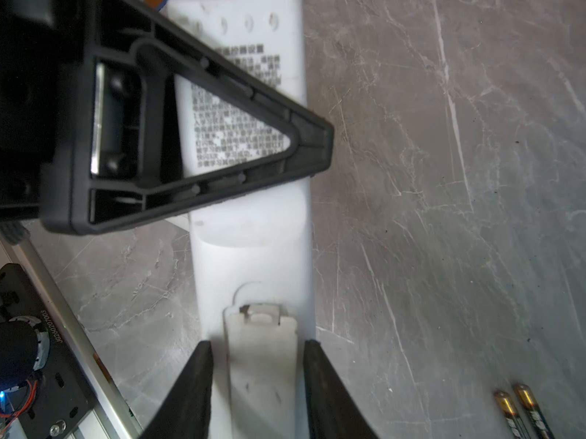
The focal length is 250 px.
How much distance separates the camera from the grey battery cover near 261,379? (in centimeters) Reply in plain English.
Maybe 9.2 cm.
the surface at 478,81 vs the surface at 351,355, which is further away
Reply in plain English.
The surface at 478,81 is further.
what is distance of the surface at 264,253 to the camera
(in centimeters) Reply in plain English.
That's 9.2 cm.
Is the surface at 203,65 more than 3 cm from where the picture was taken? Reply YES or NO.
YES.
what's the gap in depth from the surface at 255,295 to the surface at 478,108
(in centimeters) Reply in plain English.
That's about 20.5 cm.
